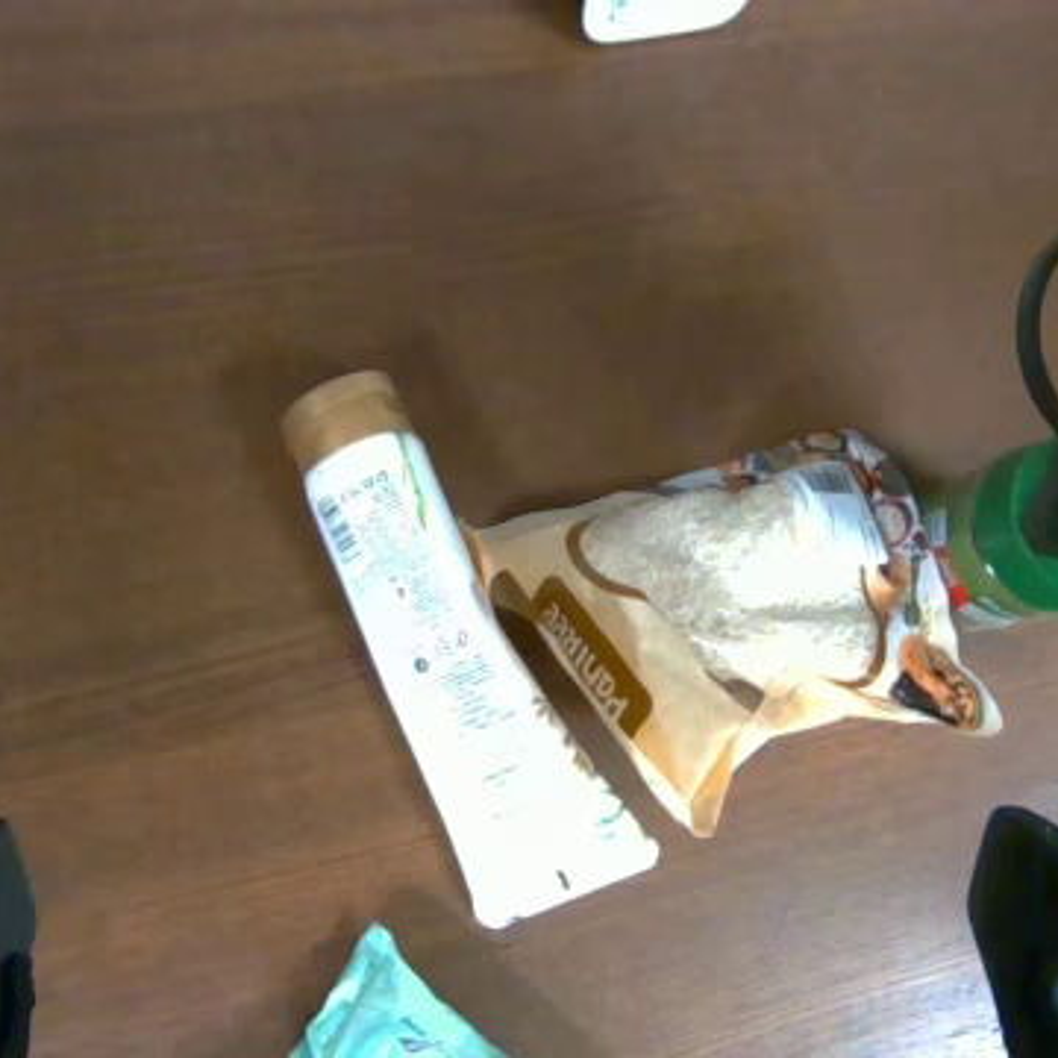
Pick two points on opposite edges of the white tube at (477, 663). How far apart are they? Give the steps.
Physical size ≈ 20.7 cm
Edge pixels: (360, 374), (572, 896)
Size in pixels = √((572 - 360)² + (896 - 374)²) = 563 px
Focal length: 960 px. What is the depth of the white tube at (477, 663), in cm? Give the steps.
Depth = focal length × physical size / size in pixels = 960 × 20.7 / 563 = 35.3 cm
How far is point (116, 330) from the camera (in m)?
0.404
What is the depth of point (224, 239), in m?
0.421
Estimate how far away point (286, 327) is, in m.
0.415
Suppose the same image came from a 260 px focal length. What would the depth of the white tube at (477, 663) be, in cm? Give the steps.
Depth = focal length × physical size / size in pixels = 260 × 20.7 / 563 = 9.6 cm
